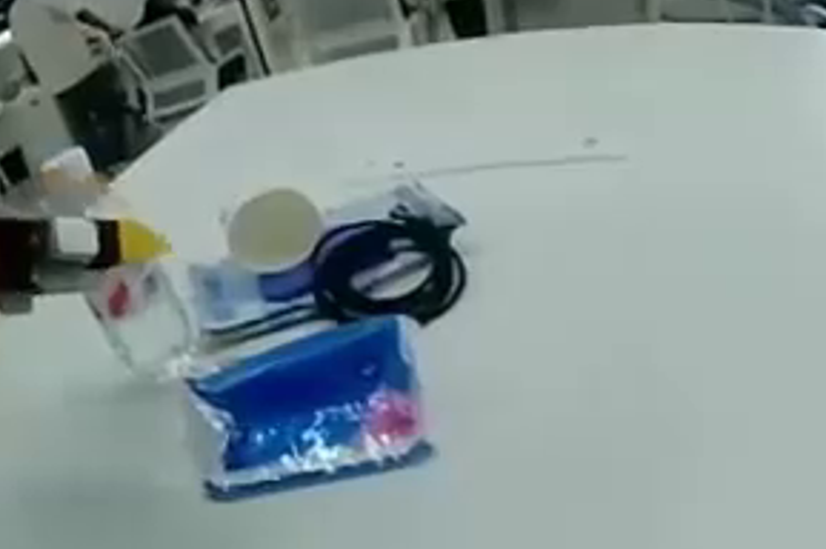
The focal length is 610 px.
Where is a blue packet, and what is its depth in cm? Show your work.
Pixel: (310, 410)
Endpoints: (206, 427), (419, 387)
Apparent span = sqrt((419 - 206)**2 + (427 - 387)**2) = 217 px
Physical span ~ 12.7 cm
Depth = focal length * physical span / apparent span = 610 * 12.7 / 217 = 35.7 cm
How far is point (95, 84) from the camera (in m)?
3.160
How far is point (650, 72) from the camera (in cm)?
69.9
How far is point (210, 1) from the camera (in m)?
3.082
